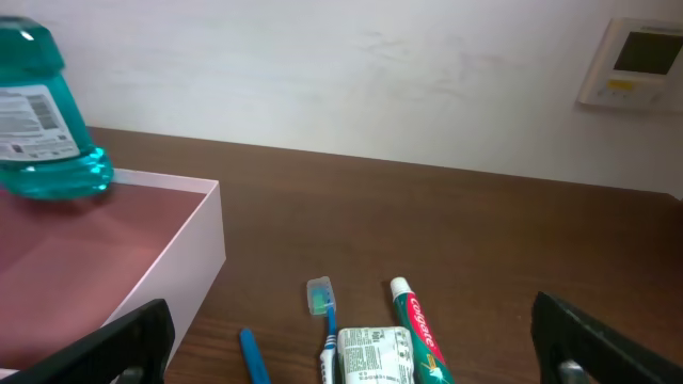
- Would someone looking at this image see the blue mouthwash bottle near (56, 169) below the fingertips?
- no
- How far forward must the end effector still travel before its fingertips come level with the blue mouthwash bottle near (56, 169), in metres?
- ~0.187 metres
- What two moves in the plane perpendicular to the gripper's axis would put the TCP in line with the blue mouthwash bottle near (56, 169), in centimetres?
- left 23.1 centimetres, down 2.8 centimetres
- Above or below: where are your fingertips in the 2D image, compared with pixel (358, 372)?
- above
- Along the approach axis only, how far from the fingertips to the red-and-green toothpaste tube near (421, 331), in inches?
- ~5.3 inches
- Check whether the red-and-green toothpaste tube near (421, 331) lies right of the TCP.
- yes
